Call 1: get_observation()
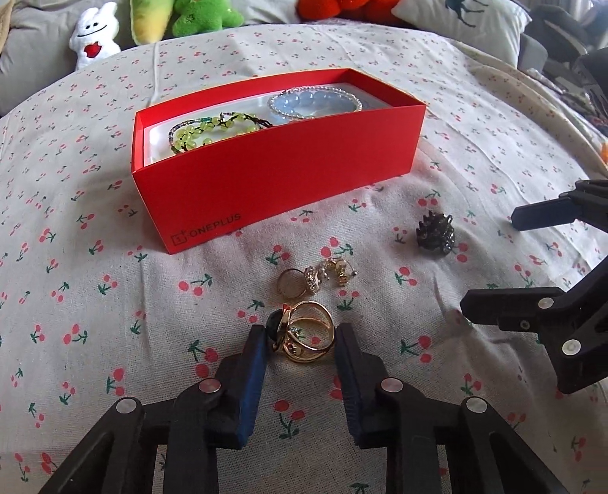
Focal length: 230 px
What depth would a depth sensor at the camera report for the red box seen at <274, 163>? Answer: 5.4 in
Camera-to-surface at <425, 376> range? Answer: 4.1 in
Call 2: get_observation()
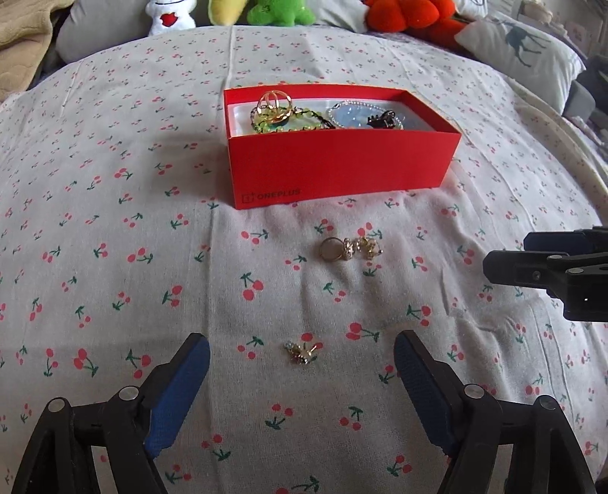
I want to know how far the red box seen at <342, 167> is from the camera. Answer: 7.3 in
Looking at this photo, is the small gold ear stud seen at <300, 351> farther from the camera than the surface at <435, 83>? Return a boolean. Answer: false
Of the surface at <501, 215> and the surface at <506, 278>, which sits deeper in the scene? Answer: the surface at <501, 215>
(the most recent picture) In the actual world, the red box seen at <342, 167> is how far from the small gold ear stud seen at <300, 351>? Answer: 4.9 in
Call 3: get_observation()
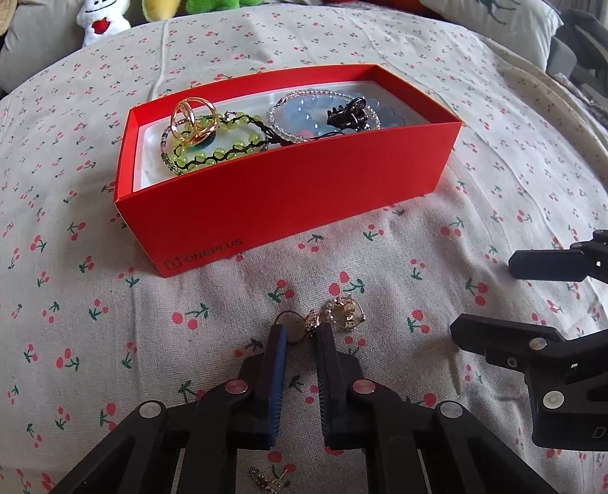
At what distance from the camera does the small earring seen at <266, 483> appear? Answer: 3.3 in
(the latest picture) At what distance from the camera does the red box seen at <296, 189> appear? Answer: 4.9 in
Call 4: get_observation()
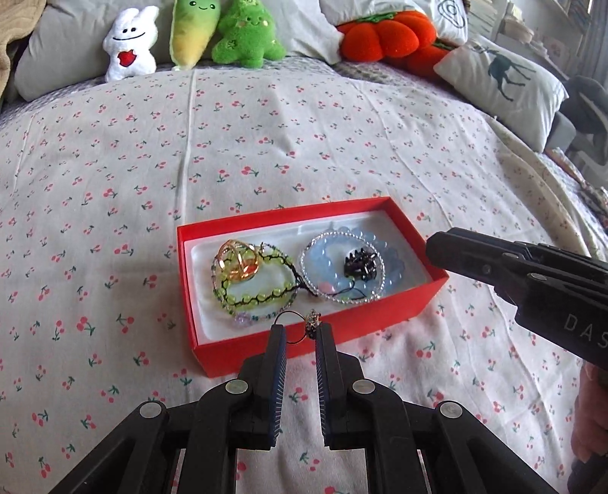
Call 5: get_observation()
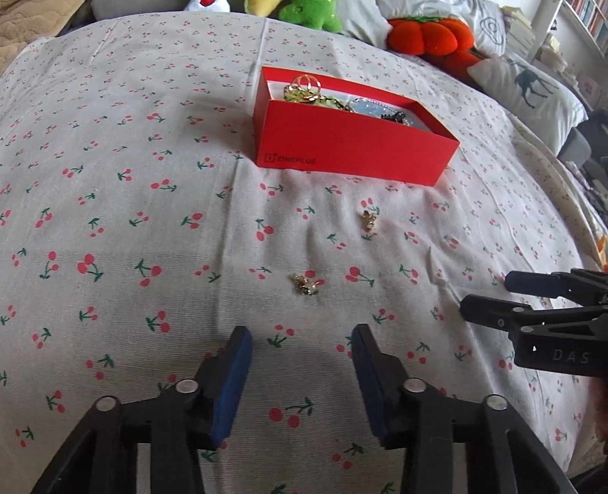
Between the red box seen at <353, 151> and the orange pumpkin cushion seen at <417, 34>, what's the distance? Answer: 31.9 in
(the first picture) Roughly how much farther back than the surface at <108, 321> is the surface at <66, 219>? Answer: 1.3 in
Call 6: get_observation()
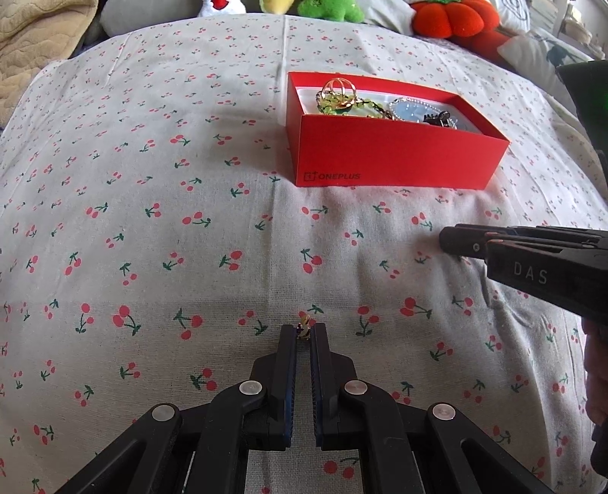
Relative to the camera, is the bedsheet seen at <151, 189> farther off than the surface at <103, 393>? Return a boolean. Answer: true
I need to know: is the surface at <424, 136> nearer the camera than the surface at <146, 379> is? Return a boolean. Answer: false
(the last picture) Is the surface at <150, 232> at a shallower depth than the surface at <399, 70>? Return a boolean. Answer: true
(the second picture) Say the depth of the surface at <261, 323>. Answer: 5.6 in
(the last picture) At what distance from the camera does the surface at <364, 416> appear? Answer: 2.6 in
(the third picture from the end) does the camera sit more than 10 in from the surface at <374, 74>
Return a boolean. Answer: true
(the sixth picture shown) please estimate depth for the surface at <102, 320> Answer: 4.8 in
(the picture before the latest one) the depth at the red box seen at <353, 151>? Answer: 8.4 in
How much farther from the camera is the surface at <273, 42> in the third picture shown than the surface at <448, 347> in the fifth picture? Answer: 5.6 in
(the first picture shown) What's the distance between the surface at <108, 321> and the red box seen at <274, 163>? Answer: 4.7 in
